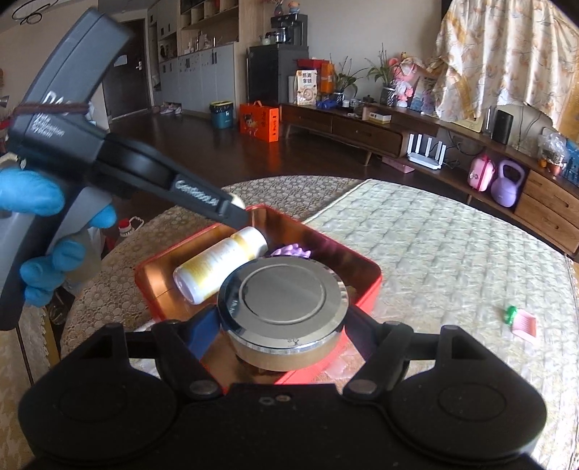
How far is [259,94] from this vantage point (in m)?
2.270

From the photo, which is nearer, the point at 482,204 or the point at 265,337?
the point at 265,337

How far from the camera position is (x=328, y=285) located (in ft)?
0.417

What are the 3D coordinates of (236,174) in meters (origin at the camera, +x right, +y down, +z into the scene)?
(-0.326, -0.494, 1.756)

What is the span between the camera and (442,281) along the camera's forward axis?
315 mm

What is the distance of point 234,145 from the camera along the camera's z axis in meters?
2.210

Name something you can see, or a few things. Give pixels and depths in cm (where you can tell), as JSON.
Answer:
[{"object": "pink comb", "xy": [523, 323]}, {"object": "round tin", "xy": [284, 307], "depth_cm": 11.7}]

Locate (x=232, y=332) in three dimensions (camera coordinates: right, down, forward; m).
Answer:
(-0.022, 0.037, 0.110)

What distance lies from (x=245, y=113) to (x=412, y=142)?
1.546 metres

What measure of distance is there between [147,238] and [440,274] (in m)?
0.440

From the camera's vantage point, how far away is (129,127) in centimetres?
327.4

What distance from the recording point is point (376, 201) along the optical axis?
0.473 meters

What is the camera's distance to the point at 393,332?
8.6 centimetres

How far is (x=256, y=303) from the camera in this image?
119 millimetres

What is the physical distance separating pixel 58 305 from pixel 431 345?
0.961m

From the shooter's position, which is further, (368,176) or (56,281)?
(368,176)

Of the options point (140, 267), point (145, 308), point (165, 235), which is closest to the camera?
point (140, 267)

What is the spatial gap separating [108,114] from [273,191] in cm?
521.2
